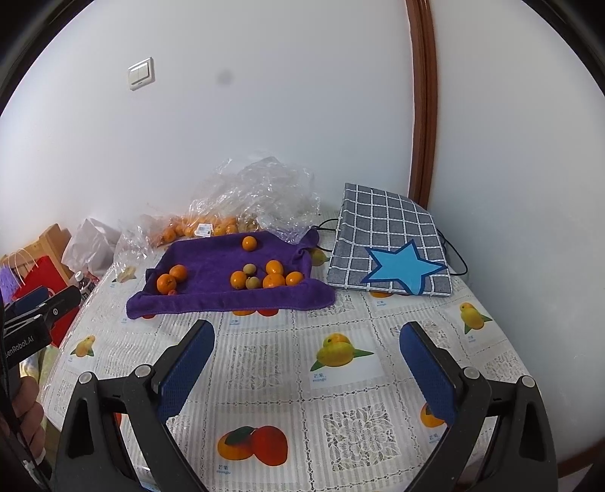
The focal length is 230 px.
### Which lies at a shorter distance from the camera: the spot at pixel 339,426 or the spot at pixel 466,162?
It's the spot at pixel 339,426.

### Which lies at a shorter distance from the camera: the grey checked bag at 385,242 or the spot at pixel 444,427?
It's the spot at pixel 444,427.

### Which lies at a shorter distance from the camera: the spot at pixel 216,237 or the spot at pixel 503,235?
It's the spot at pixel 503,235.

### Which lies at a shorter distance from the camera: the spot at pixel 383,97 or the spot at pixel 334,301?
It's the spot at pixel 334,301.

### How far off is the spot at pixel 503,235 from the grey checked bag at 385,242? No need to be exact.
I'd say 27 centimetres.

